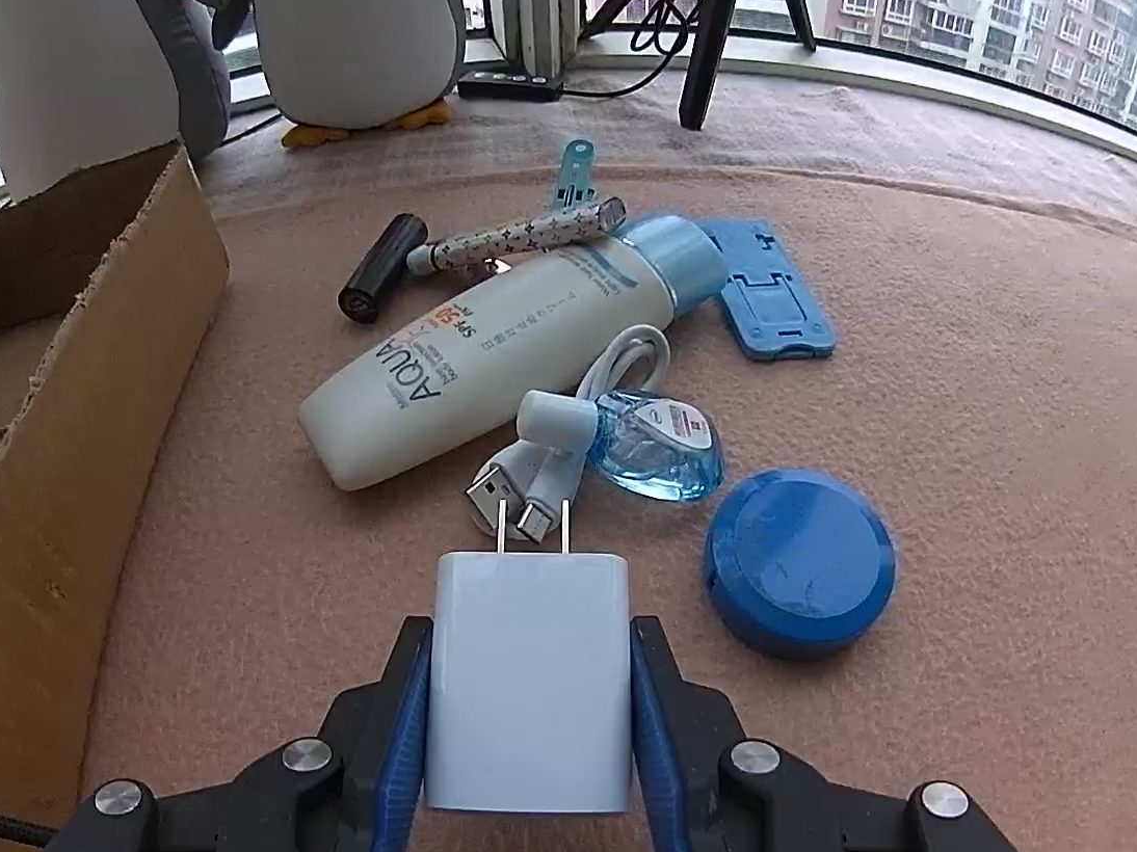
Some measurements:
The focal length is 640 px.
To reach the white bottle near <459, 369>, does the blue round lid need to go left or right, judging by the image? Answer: left
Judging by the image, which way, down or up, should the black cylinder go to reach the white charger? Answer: down
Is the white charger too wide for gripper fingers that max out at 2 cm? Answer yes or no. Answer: yes
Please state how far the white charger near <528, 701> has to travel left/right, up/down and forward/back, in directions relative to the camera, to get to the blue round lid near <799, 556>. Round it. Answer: 7 cm right, 2 cm up, 4 cm forward
